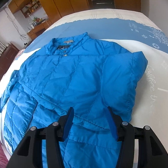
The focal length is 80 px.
the point at (53, 66)-the bright blue padded jacket at (71, 77) closer to camera - The bright blue padded jacket at (71, 77)
the point at (29, 80) camera range - 199 millimetres
distance from the bright blue padded jacket at (71, 77) to the point at (36, 34) - 2594 millimetres
lens-to-point at (75, 111) distance - 127 millimetres
depth reading for the point at (107, 99) - 121 millimetres
lens-to-point at (88, 62) distance - 168 millimetres
